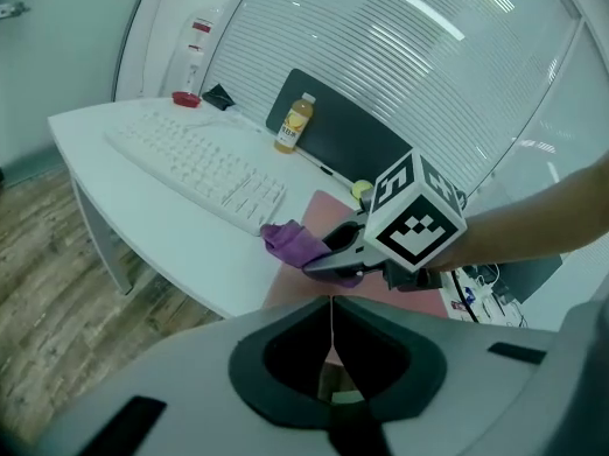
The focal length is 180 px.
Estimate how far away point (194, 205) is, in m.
0.222
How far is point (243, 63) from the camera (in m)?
0.517
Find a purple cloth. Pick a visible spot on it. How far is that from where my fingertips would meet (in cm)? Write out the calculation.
Where the fingertips would meet: at (343, 291), depth ≈ 11.0 cm
Purple cloth: at (289, 241), depth ≈ 21.9 cm
Ahead = object depth - fingertip depth = 21.9 - 11.0 = 10.9 cm
Right of the fingertips ≈ -6.1 cm
Down from the fingertips ≈ -1.3 cm
Straight-line distance = √(ahead² + right² + down²) = √(10.9² + (-6.1)² + (-1.3)²) = 12.6 cm
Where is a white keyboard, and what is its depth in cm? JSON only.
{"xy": [183, 154], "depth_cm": 23.9}
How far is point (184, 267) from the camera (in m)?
0.158
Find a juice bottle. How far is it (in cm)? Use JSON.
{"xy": [302, 109], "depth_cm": 47.9}
